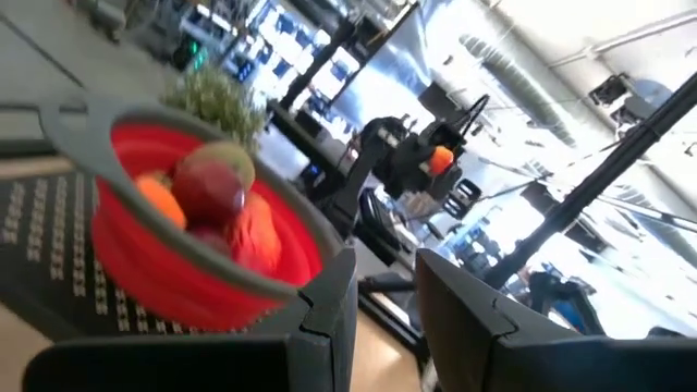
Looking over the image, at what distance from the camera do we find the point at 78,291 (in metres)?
0.20

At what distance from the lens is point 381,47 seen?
1.08 m

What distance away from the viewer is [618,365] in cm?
3.6

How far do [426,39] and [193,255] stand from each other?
4.201ft

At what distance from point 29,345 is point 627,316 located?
588.0cm

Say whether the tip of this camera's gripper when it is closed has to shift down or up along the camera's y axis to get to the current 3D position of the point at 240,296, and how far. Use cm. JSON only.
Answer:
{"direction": "down", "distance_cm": 3.5}

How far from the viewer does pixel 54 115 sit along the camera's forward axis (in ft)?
0.56

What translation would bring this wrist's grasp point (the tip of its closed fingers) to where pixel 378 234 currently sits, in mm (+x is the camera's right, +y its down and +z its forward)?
(78, 93, 1033)

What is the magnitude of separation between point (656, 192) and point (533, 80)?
1969mm

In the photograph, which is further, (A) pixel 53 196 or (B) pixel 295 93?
(B) pixel 295 93

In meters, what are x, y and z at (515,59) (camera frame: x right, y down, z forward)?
(2.039, -1.743, 4.341)

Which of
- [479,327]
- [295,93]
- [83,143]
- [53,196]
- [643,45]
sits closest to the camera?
[479,327]

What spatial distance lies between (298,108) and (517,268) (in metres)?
0.91

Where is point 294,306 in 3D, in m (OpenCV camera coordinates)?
(-0.011, 0.021, 0.069)

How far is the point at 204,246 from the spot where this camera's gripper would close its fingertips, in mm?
105

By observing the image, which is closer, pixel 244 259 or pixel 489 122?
pixel 244 259

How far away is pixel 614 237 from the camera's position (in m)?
4.47

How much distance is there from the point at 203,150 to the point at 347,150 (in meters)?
1.06

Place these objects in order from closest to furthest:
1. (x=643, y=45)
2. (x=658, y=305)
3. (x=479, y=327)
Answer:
(x=479, y=327), (x=643, y=45), (x=658, y=305)

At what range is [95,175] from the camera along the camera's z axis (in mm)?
159

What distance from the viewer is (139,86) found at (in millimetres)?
3010

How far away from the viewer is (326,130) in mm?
1279

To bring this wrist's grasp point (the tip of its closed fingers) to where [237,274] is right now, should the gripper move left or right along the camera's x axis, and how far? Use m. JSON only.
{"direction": "left", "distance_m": 0.067}

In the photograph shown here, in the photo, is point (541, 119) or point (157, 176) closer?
point (157, 176)

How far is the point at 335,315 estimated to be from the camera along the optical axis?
6.6 cm

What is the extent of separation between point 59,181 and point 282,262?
0.573 feet

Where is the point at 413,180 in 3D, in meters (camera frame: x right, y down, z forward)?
(0.091, -0.029, 0.516)
